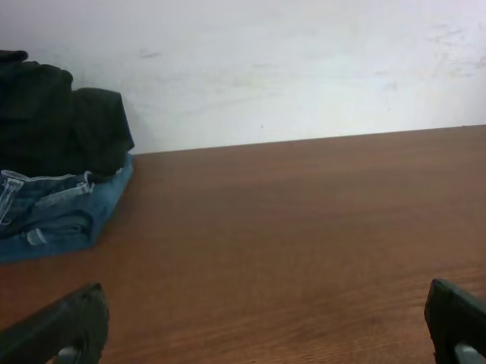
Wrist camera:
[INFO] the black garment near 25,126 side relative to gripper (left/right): left
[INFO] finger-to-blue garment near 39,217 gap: 14.5 inches
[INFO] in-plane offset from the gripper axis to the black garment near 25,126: left 9.9 inches and down 1.0 inches
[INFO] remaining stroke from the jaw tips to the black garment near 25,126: 10.0 inches
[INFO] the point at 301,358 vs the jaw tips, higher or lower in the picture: lower
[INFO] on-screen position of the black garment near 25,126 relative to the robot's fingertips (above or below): above
